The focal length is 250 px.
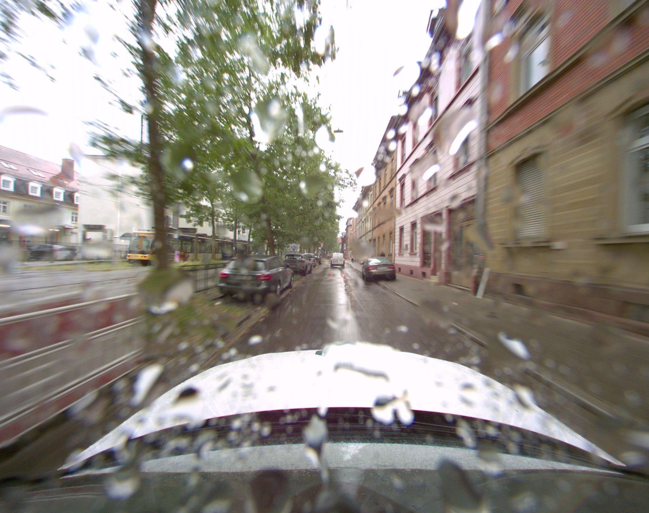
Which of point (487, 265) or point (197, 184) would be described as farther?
point (487, 265)

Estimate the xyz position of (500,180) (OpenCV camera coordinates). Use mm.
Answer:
(5323, -2267, 7421)

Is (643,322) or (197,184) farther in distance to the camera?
(197,184)

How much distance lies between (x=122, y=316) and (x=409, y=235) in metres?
15.6

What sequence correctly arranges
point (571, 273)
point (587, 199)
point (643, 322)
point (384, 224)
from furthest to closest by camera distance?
point (384, 224) > point (571, 273) > point (587, 199) > point (643, 322)

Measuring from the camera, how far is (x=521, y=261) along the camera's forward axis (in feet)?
21.4

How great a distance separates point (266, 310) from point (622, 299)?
7.35 metres

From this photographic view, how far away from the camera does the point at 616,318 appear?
418cm

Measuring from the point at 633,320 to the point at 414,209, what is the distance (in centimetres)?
1217

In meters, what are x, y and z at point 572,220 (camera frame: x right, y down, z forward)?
(5.21, -0.75, 5.12)

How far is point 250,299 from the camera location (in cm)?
773

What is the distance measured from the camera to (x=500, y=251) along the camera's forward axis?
24.3ft

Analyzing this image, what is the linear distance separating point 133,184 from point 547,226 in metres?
9.38

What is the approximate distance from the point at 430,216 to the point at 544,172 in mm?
7136

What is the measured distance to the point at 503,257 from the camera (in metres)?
7.18

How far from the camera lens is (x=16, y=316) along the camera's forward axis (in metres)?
2.08

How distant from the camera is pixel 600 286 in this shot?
4.53m

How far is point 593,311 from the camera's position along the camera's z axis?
4.62 m

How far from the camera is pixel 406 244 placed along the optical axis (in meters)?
16.8

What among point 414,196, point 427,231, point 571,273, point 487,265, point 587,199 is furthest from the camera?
point 414,196

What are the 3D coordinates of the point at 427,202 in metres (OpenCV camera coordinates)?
(5.54, -2.87, 13.30)

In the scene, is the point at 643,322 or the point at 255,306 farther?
the point at 255,306

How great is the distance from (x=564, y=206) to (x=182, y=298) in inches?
328
